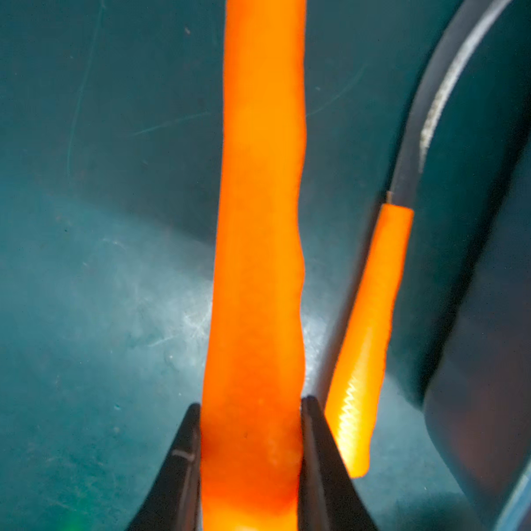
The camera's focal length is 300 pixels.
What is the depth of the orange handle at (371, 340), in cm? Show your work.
Physical size ≈ 2.2 cm
Edges: (344, 336), (388, 343)
Size in the image = √((388 − 344)² + (343 − 336)²) = 45 px
Depth = focal length × physical size / size in the image = 300 × 2.2 / 45 = 14.7 cm
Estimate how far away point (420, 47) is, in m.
0.124
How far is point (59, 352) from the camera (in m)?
0.159
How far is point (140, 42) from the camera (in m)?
0.119
